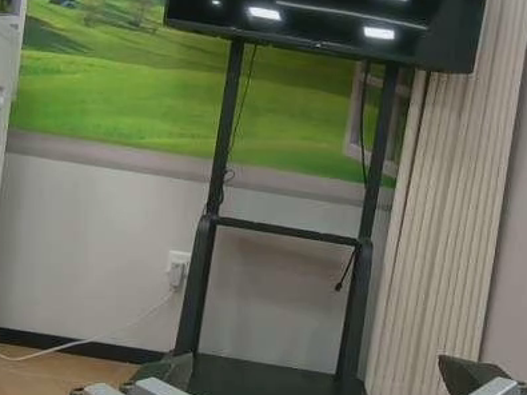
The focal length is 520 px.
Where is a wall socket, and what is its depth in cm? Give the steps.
Location: (178, 260)
Edges: (174, 289), (180, 250)
Span in pixels = √((180 − 174)² + (289 − 250)²) = 39 px
True span ≈ 13.9 cm
Depth = focal length × true span ÷ span in pixels = 520 × 13.9 ÷ 39 = 185.3 cm
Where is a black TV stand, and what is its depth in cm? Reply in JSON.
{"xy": [348, 384], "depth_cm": 159.1}
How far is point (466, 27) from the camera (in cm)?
156.8
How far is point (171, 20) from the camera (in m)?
1.571
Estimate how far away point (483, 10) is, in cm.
156.0
